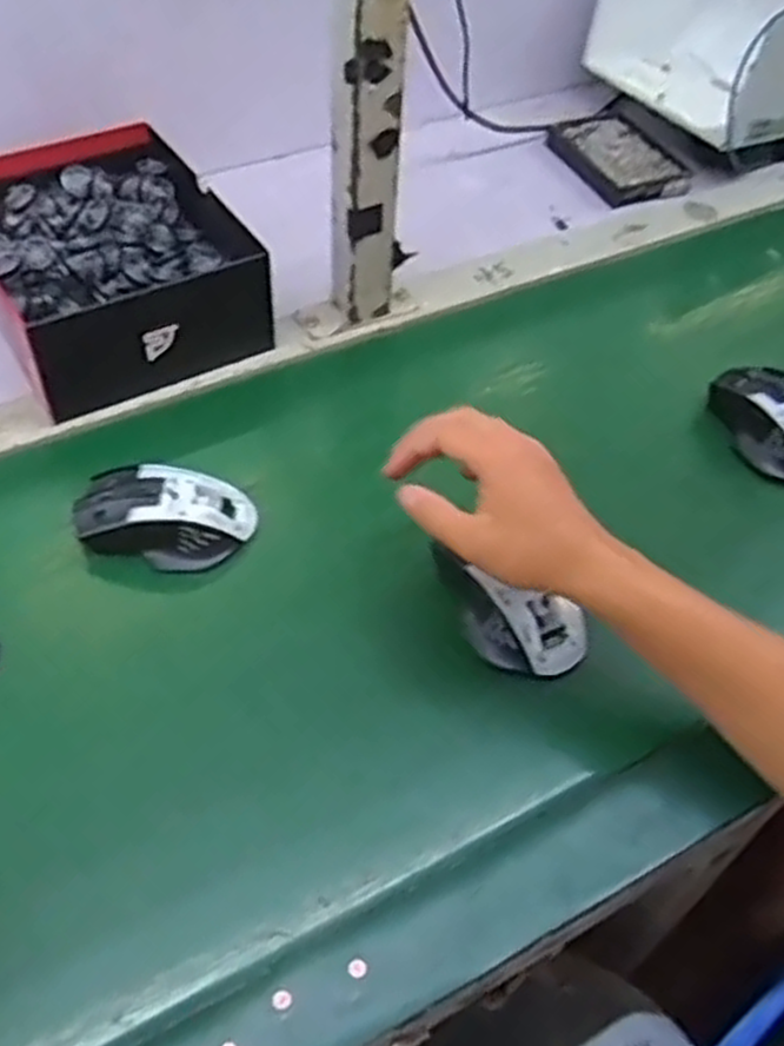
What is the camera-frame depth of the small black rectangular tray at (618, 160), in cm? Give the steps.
Edges: (547, 134), (689, 187)
Actual span across the line of sight ≈ 15.6 cm
Span in the image = √((689 − 547)² + (187 − 134)²) = 152 px
Focal length ≈ 930 px
Depth = focal length × actual span ÷ span in the image = 930 × 15.6 ÷ 152 = 95.4 cm
